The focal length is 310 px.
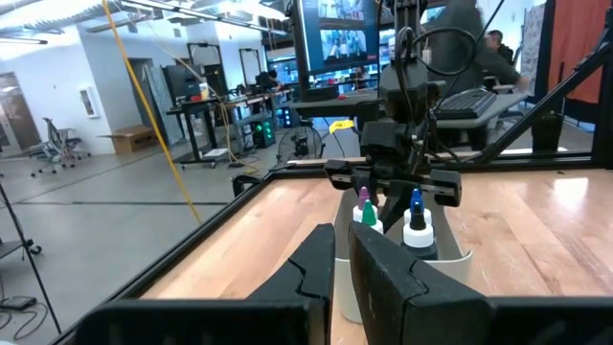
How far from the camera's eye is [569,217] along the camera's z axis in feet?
1.514

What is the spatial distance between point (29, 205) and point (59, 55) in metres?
2.985

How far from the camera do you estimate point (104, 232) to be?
2.797 metres

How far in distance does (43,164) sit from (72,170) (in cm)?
81.2

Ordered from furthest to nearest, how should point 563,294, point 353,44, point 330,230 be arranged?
point 353,44 > point 563,294 > point 330,230

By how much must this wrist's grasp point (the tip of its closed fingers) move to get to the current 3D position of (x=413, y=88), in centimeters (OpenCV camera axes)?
(11.9, -12.7, 27.5)

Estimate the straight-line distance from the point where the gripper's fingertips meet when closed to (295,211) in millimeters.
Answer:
520

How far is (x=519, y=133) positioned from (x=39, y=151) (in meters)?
7.366

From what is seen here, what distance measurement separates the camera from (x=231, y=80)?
5.424 metres

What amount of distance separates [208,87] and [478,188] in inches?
172.81

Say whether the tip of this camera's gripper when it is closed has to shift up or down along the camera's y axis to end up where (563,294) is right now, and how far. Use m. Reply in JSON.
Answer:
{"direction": "down", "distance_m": 0.105}

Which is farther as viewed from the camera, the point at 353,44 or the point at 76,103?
the point at 76,103

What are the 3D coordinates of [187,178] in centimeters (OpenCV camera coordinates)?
(-164.4, 3.7, 418.0)

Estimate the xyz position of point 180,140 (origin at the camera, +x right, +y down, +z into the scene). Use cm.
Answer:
(-236.4, -65.4, 569.1)

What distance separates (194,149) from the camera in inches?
187.48

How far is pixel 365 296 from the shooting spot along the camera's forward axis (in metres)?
0.086

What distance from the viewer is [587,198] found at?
1.668 ft

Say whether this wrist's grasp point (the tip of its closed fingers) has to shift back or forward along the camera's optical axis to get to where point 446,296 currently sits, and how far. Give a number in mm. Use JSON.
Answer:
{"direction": "back", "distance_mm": 52}

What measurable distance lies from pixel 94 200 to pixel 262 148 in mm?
2474

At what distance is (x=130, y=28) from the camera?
202.68 inches

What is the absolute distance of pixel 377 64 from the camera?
5.525 feet

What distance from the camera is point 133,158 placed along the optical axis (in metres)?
5.692

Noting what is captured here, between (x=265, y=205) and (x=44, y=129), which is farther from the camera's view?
(x=44, y=129)

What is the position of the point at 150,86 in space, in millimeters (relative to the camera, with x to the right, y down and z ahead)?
(-2605, -1469, 5076)

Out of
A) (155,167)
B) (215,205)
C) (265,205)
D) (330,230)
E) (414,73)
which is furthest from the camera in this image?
(155,167)

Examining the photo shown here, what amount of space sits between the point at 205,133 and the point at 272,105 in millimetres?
1235

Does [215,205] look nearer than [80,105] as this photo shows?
Yes
